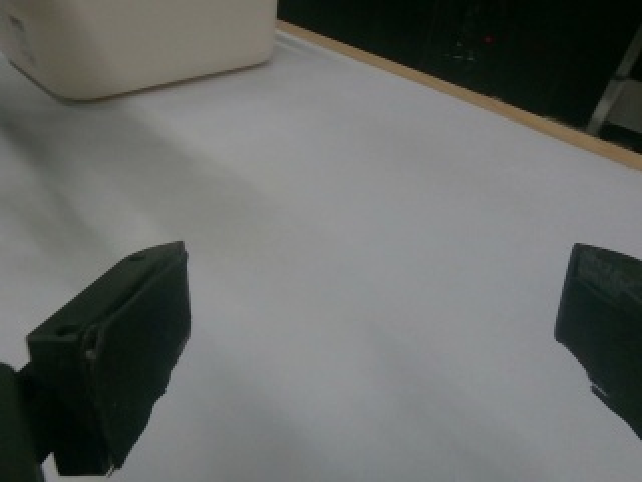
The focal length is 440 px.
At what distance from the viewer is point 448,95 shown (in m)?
0.474

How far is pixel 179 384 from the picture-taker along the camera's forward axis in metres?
0.187

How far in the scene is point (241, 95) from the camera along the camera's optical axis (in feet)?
1.390

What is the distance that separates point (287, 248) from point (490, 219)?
0.145 m

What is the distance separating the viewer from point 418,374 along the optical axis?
0.202 metres

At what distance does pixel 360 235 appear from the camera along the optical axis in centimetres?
27.5

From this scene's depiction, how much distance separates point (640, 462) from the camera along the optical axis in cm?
17.8

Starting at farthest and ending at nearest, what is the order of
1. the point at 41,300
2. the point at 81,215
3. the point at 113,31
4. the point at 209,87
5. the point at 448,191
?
the point at 209,87 > the point at 113,31 > the point at 448,191 > the point at 81,215 > the point at 41,300

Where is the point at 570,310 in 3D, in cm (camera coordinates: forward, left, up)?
(8.5, -4.9, -1.4)

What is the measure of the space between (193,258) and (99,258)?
1.98 inches

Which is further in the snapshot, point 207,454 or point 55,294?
point 55,294

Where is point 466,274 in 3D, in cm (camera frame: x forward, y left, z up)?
(25.7, -8.6, -2.0)

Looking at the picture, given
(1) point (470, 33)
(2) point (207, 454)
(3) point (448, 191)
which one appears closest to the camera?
(2) point (207, 454)

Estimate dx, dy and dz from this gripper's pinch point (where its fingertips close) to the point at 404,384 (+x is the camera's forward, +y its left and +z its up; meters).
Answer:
(0.085, -0.027, -0.059)

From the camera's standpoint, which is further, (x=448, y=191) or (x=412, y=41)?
(x=412, y=41)

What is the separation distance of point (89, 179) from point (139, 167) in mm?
33

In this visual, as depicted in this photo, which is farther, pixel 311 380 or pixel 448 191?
pixel 448 191

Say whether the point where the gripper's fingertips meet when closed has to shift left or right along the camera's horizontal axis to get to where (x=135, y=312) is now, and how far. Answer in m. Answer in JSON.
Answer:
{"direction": "left", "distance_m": 0.041}

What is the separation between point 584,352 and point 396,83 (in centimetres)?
45.3

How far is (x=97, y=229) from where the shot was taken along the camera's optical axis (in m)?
0.258

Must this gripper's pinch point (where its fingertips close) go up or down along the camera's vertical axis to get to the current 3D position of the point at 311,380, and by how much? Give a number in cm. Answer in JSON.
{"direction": "down", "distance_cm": 5.6}

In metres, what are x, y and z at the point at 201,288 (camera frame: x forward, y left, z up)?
(0.230, 0.063, -0.025)

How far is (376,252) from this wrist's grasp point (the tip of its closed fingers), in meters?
0.155

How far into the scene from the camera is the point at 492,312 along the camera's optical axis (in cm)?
23.5

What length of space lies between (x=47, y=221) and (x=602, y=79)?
51.12 inches

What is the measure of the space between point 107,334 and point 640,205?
15.43 inches

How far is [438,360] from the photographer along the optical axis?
209 mm
